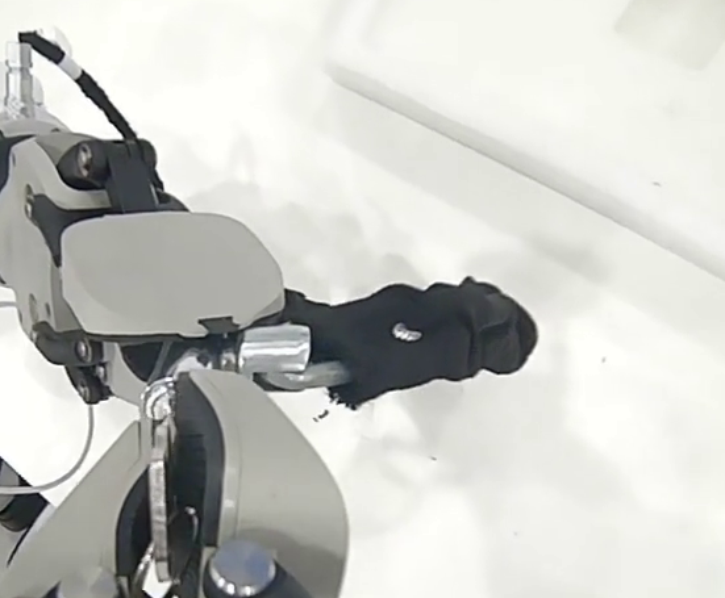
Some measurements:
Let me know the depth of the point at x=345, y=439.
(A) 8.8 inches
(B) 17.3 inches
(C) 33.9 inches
(B)
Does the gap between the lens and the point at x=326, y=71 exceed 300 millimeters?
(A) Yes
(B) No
(A)
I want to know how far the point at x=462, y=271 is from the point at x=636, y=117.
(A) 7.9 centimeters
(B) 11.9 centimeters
(B)
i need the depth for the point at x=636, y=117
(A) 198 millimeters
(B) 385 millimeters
(B)
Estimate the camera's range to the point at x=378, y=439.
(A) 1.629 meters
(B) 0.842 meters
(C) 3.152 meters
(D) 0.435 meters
(D)
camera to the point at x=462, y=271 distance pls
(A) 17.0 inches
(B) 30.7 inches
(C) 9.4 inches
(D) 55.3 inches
(A)
